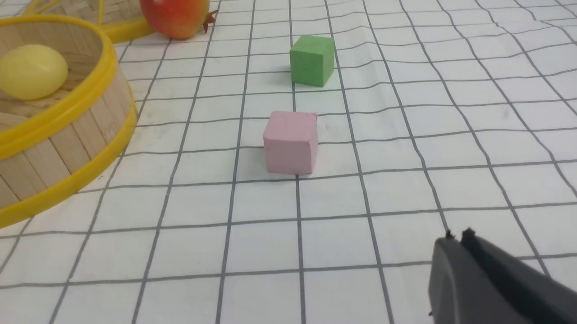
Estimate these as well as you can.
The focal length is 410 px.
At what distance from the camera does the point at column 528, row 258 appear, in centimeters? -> about 24.0 cm
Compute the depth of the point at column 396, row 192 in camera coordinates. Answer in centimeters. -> about 28.6 cm
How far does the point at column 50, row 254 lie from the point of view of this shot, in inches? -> about 10.6 in
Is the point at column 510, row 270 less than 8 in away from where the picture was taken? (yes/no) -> yes
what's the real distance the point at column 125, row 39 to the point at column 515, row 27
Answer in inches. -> about 17.5 in
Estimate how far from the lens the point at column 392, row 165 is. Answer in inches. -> about 12.1 in
